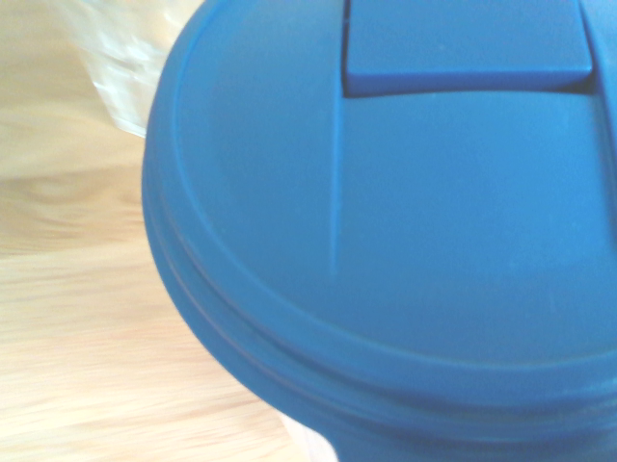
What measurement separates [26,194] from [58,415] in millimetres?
135

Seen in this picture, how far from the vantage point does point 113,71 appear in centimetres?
34.6

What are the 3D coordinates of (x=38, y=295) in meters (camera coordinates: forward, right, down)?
(0.345, -0.159, 0.041)

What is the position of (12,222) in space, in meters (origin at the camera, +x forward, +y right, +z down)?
(0.358, -0.181, -0.002)

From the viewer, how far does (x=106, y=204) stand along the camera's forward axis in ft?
1.213

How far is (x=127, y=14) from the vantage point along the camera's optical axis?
306 mm

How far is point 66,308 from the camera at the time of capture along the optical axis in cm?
34.4

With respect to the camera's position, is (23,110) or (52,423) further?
(23,110)

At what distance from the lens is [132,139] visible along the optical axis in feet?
1.275

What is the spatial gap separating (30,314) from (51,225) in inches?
2.17

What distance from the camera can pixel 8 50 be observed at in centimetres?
39.9

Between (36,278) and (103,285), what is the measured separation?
3.9cm

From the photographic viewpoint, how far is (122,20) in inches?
12.19

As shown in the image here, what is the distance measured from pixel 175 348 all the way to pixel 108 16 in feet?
0.613

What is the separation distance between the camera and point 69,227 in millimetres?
362

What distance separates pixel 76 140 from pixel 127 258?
89 mm

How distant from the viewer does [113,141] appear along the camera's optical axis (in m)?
0.386

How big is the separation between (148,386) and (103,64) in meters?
0.188

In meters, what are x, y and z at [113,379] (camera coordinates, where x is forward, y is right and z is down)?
(0.334, -0.111, 0.087)
